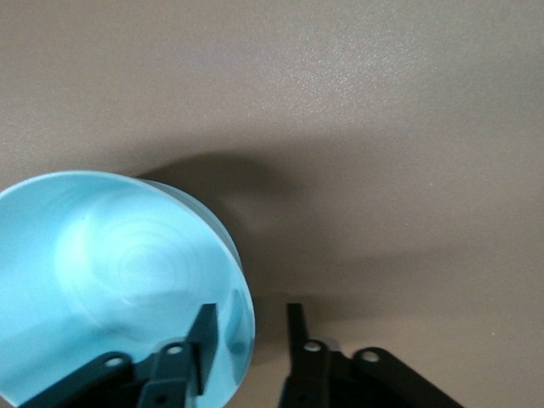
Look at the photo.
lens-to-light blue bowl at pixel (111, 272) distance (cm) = 17.3
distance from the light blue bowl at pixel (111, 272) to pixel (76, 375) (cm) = 7.5
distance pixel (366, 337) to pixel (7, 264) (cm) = 17.7
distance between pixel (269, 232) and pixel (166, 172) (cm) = 5.8
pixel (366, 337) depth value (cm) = 17.5
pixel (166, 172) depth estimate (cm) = 15.9
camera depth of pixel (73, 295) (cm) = 17.1
